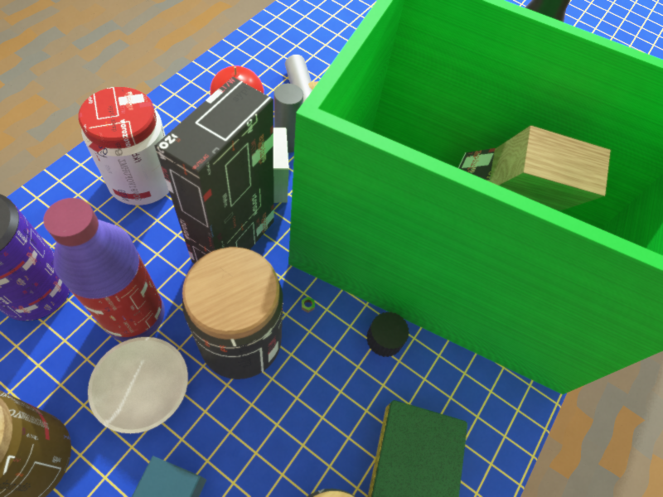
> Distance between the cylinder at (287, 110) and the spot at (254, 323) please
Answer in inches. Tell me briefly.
Around 10.4 inches, point to point.
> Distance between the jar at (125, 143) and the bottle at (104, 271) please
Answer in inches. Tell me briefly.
Around 5.9 inches, point to point.
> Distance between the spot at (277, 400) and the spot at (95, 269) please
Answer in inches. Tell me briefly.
Around 7.8 inches, point to point.
